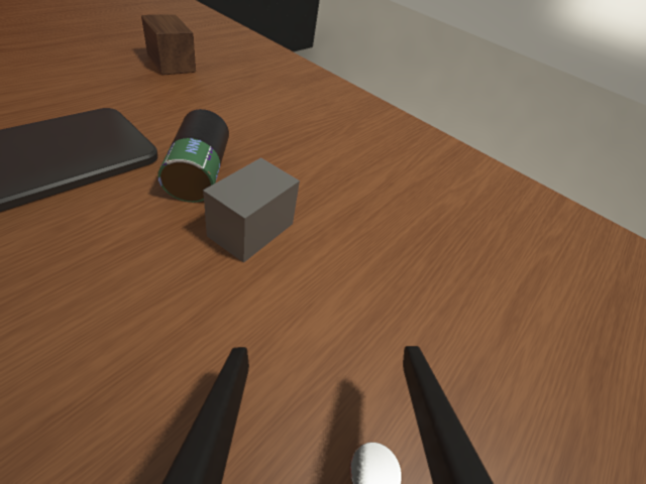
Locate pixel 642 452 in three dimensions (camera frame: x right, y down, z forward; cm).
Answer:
(15.3, 10.1, 17.6)

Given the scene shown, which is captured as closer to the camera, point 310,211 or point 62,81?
point 310,211

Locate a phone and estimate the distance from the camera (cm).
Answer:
[68,154], 23.6 cm

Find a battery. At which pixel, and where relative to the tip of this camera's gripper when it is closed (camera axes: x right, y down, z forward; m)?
[194,155], offset (-0.078, -0.097, 0.073)

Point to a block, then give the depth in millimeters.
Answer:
(250, 208), 192 millimeters

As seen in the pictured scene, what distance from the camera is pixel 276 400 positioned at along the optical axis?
0.535 feet

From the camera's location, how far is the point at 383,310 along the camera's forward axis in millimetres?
206

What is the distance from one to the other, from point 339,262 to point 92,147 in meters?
0.181

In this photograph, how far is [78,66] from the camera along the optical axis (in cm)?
33.0

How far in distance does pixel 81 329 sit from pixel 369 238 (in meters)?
0.166

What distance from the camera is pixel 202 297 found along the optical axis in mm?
192

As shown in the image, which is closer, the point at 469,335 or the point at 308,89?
the point at 469,335

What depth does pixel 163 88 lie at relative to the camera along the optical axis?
1.081ft

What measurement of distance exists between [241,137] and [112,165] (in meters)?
0.099

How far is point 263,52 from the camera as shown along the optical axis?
42.2 centimetres

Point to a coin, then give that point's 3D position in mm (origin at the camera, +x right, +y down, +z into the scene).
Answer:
(374, 465), at (21, 91, 151)

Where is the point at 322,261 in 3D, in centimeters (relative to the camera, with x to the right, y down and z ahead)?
(0.0, 1.2, 22.3)

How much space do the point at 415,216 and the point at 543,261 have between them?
0.094 m

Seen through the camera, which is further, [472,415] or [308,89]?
[308,89]

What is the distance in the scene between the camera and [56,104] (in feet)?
0.935

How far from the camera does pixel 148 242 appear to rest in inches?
8.27
